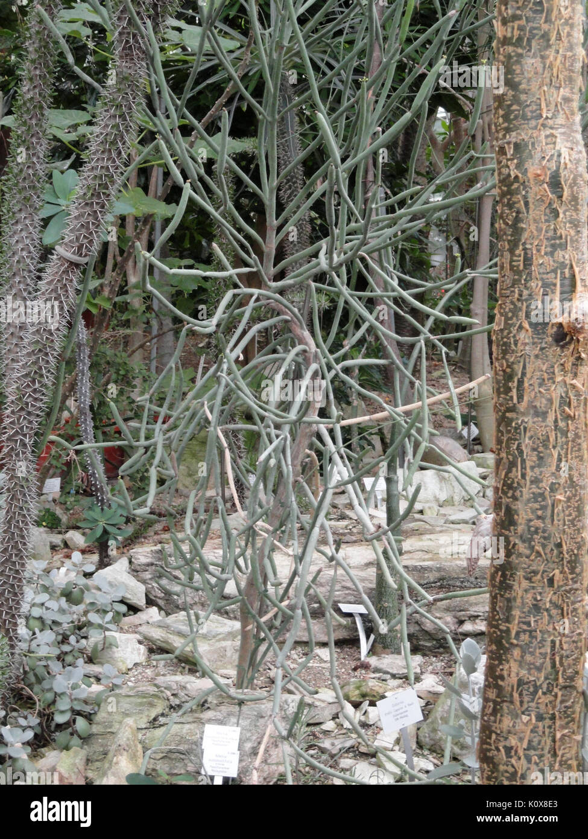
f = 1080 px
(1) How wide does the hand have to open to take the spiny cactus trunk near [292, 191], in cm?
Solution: 7.8 centimeters
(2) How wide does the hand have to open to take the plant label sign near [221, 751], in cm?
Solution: 7.3 centimeters
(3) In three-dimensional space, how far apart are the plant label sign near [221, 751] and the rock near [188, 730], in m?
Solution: 0.318 meters
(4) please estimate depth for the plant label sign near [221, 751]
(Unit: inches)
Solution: 86.4 inches
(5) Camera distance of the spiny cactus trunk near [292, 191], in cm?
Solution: 393.5 centimeters
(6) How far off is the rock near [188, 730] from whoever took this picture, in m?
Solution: 2.496 meters
